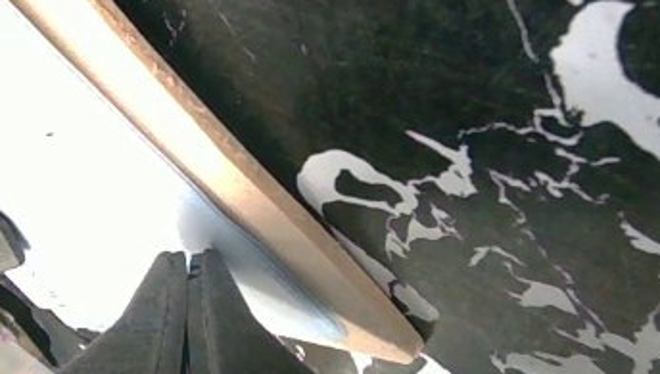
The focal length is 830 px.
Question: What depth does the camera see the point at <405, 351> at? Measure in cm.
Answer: 13.4 cm.

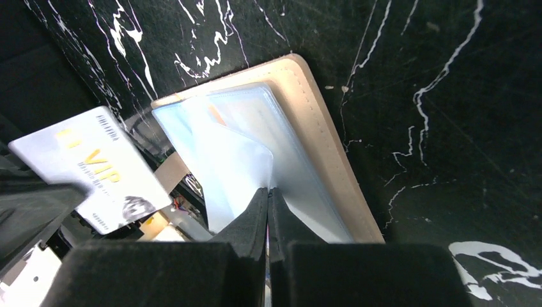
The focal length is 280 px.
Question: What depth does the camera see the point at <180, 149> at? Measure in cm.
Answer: 20.1 cm.

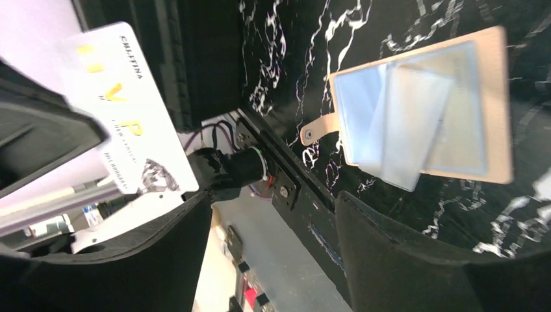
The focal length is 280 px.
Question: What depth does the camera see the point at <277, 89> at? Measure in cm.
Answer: 40.7 cm.

